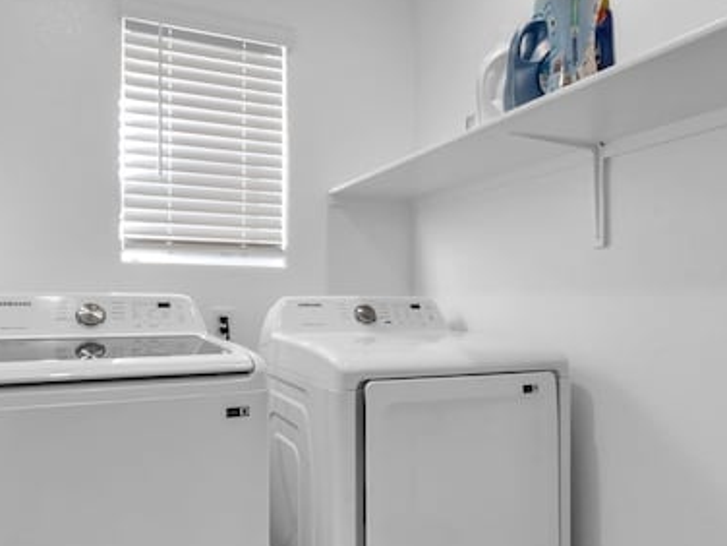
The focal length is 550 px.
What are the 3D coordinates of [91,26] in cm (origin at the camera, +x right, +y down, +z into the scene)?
(-104, -94, 199)

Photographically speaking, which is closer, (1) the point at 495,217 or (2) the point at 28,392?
(2) the point at 28,392

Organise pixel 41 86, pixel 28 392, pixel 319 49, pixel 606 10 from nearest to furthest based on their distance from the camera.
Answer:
1. pixel 28 392
2. pixel 606 10
3. pixel 41 86
4. pixel 319 49

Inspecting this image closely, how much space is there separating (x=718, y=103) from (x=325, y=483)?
1.31 meters

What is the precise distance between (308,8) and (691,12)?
148 cm

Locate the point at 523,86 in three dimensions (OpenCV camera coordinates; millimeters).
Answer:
(425, -511, 1576)

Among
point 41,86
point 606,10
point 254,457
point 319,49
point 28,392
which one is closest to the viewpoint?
point 28,392

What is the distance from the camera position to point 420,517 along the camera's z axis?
143 cm

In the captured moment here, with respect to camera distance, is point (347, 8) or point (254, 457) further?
point (347, 8)

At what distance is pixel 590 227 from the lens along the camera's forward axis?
68.3 inches

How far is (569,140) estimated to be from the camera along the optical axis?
1677 mm

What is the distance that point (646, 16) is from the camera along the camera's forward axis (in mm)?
1613

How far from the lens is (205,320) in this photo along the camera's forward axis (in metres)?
2.14

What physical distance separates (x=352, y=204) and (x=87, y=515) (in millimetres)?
1687

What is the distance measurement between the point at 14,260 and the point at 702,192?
212 centimetres

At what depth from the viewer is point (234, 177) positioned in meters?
2.24

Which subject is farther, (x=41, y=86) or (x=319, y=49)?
(x=319, y=49)

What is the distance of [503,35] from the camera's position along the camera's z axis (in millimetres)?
2128

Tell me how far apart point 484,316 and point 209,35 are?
157cm

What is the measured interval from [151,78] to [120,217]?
568mm

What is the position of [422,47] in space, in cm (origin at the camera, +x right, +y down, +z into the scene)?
(25, -103, 257)

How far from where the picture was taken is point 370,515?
1.38m

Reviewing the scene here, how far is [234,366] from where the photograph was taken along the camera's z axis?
1.25 metres
